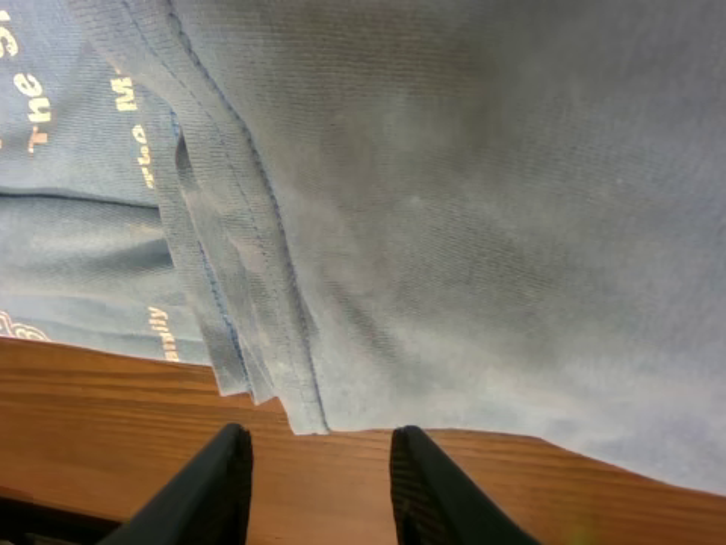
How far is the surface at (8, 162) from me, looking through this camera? Its depth is about 133 millimetres.
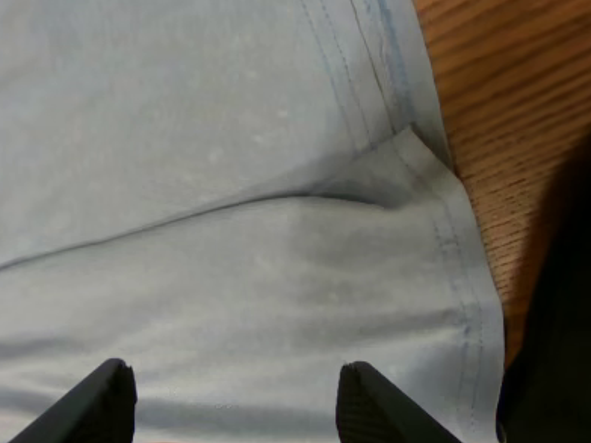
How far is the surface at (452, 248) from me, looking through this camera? Its depth is about 207 millimetres.
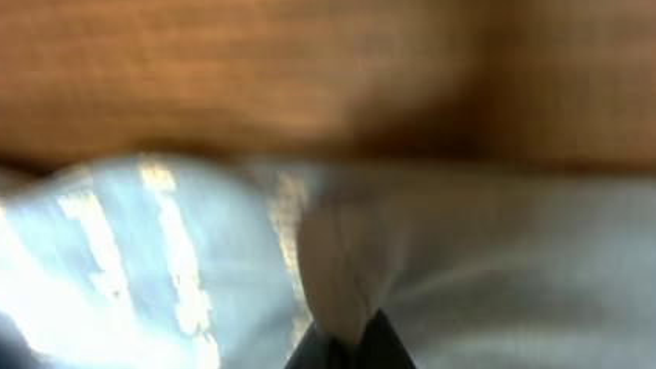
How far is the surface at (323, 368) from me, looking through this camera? Its depth is about 70 millimetres.
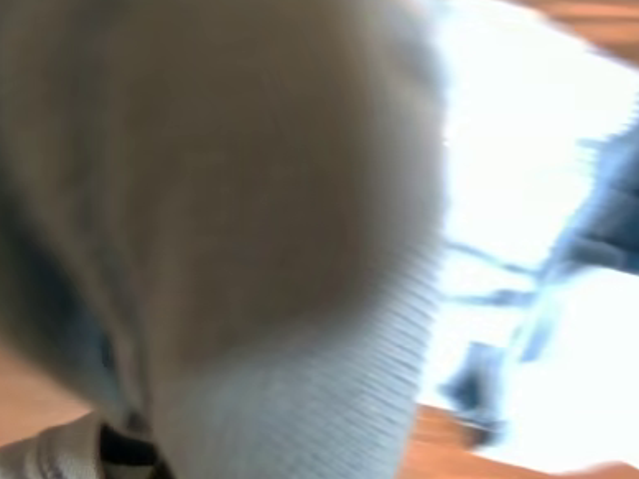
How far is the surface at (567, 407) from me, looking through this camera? Its depth is about 291 millimetres.
